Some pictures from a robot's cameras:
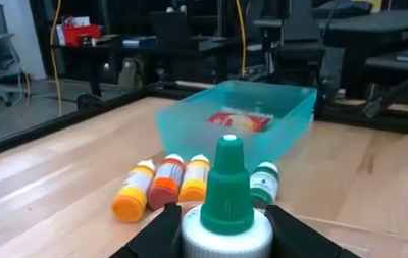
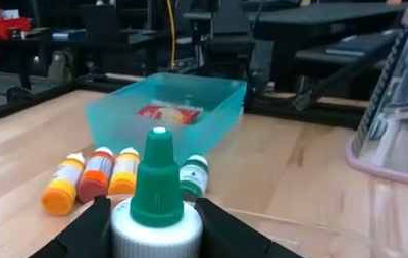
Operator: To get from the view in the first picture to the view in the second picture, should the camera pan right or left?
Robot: right
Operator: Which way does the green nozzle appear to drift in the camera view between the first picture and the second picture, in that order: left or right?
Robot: left
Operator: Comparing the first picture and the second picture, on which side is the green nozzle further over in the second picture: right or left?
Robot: left
